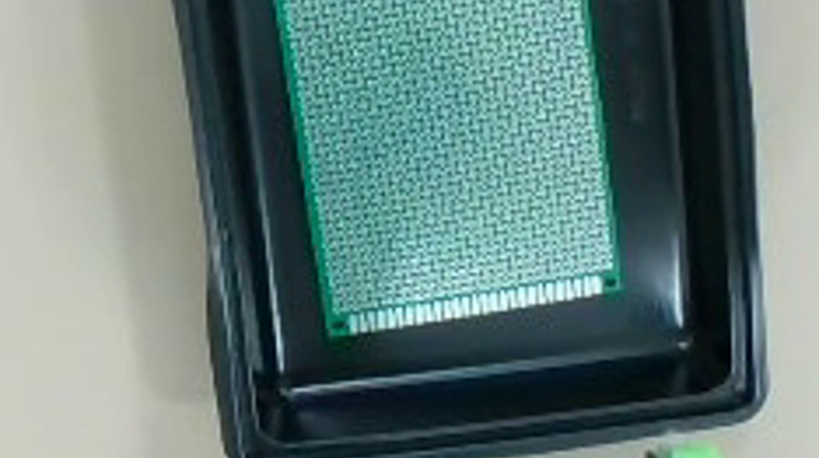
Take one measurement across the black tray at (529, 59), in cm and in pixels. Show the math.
Actual size: about 13.4 cm
Endpoints: (190, 99), (743, 35)
Size in the image = sqrt((743 - 190)^2 + (99 - 35)^2) = 557 px
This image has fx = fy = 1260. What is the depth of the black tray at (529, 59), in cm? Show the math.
Distance from the camera = focal length * actual size / size in the image = 1260 * 13.4 / 557 = 30.3 cm
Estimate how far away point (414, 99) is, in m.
0.324
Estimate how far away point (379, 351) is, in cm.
33.3
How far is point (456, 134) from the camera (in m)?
0.325
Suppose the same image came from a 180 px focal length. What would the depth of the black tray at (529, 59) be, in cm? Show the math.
Distance from the camera = focal length * actual size / size in the image = 180 * 13.4 / 557 = 4.3 cm
